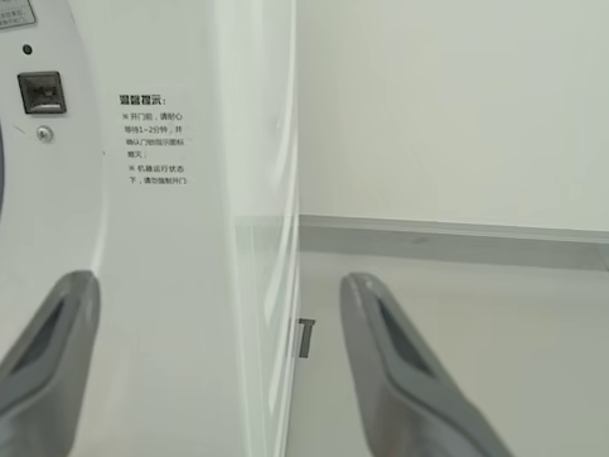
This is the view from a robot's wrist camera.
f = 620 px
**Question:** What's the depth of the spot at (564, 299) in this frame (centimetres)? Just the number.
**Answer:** 90.6

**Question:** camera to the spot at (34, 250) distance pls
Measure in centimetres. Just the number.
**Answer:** 32.4

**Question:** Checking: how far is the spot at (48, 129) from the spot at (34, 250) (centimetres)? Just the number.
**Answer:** 7.5

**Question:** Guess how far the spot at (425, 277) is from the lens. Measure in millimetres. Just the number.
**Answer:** 946

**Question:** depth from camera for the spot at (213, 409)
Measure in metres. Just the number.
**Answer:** 0.356

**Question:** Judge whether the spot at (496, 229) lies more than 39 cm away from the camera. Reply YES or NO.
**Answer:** YES

